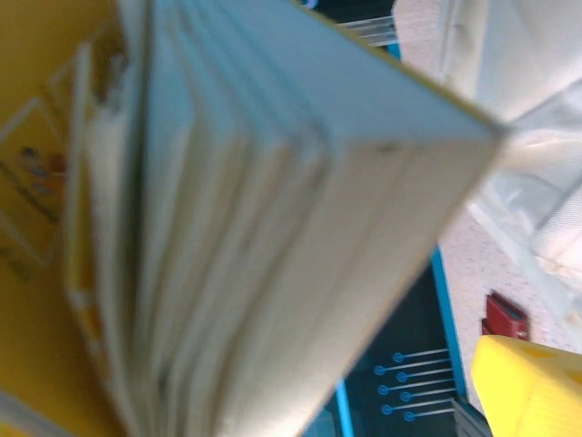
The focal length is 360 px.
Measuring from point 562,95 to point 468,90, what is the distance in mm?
103

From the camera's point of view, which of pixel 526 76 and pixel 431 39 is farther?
pixel 431 39

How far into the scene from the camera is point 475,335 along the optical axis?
53.2 cm

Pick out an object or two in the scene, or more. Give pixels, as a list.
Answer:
- thick yellow-covered paper book (255,228)

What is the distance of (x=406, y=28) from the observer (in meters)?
0.599

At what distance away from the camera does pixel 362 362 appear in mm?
677

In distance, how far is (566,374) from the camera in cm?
6.9

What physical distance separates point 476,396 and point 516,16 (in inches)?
21.63

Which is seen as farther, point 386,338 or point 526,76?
point 386,338

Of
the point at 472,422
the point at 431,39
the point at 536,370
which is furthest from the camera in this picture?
the point at 472,422

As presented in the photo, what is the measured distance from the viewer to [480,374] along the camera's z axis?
0.091 meters

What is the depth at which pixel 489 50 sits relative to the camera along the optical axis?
0.270m

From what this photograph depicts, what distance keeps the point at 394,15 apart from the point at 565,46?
1.729 feet

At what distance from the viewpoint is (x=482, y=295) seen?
0.489m

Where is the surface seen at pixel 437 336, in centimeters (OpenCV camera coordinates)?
(27.8, 21.8, 67.8)

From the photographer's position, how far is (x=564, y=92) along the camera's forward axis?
0.214 meters

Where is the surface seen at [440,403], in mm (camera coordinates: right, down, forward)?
(280, 342, 665)

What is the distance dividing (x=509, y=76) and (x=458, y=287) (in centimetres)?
38.7
